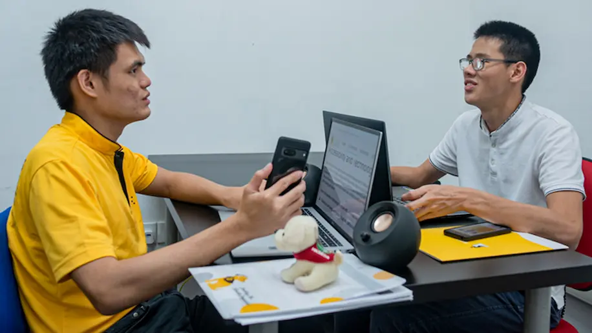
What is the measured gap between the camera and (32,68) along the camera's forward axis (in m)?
2.23

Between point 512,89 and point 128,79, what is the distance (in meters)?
1.13

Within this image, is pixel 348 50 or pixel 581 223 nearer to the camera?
pixel 581 223

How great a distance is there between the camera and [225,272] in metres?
0.88

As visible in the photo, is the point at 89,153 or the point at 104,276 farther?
the point at 89,153

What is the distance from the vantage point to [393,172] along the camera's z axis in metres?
1.76

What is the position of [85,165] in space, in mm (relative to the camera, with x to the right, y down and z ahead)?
(-419, -3, 1009)

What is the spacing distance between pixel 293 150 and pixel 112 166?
0.42 m

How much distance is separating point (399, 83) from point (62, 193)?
215 centimetres

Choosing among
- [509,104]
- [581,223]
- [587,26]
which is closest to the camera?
[581,223]

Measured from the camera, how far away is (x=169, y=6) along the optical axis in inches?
92.2

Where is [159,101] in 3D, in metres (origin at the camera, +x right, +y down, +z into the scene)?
(-0.64, -0.30, 2.38)

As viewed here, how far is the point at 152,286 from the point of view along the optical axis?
2.93ft

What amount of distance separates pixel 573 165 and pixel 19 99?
2.17 metres

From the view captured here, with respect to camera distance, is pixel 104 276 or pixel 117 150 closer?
pixel 104 276

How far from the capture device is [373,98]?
2707mm

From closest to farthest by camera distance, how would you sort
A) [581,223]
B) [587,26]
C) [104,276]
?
[104,276]
[581,223]
[587,26]

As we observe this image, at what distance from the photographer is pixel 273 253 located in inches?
39.8

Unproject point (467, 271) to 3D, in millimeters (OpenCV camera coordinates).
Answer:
(310, 191, 917)

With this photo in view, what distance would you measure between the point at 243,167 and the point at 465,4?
165cm

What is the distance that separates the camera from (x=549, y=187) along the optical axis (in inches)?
52.1

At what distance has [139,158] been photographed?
1396 millimetres

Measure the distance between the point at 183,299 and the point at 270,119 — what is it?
4.83 ft
